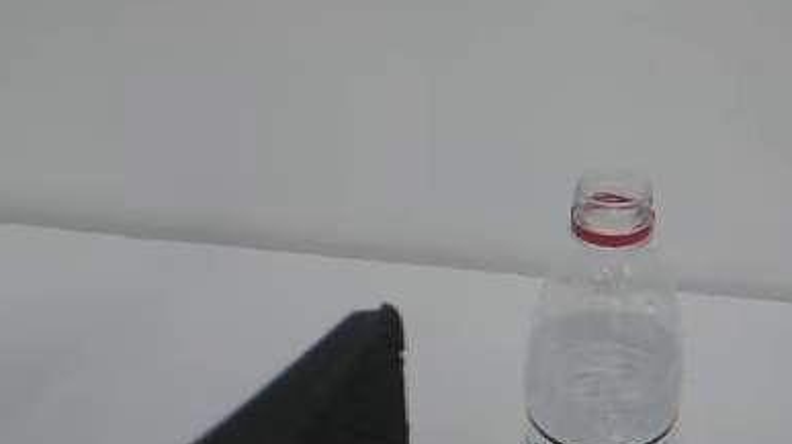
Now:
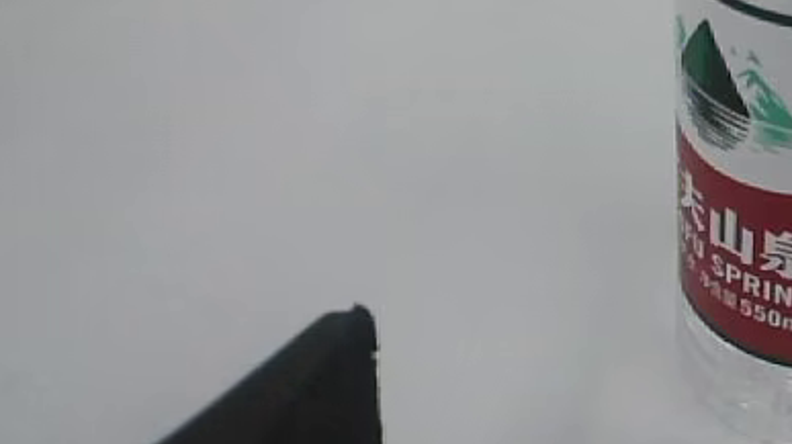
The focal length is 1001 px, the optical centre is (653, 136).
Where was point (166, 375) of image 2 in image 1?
out of view
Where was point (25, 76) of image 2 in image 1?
[76, 425]
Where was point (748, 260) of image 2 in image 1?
out of view
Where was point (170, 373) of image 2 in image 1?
out of view
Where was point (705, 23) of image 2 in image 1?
out of view
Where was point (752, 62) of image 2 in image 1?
out of view
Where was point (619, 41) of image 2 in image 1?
[488, 398]
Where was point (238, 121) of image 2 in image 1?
out of view
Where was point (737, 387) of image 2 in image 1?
out of view
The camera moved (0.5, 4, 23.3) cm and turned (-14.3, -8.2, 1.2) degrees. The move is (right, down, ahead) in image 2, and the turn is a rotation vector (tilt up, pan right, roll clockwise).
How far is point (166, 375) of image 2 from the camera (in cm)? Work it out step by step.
Match in image 1: out of view, so can't triangulate
Depth ~ 26.5 cm
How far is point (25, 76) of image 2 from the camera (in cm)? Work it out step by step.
Match in image 1: (76, 425)
Lens distortion: small
Corrected for the turn = (76, 425) rotated by (14.3, 8.2, -1.2) degrees = (274, 166)
Parallax in x = 274 - 25 = 249 px
Pixels from centre = 274 - 653 = -379 px
Depth = (focal length * move right - pixels from centre * move ahead) / parallax = (1001 * 0.5 - (-379) * 23.3) / 249 = (500.5 - (-8830.7)) / 249 = 9331.2 / 249 = 37.5 cm
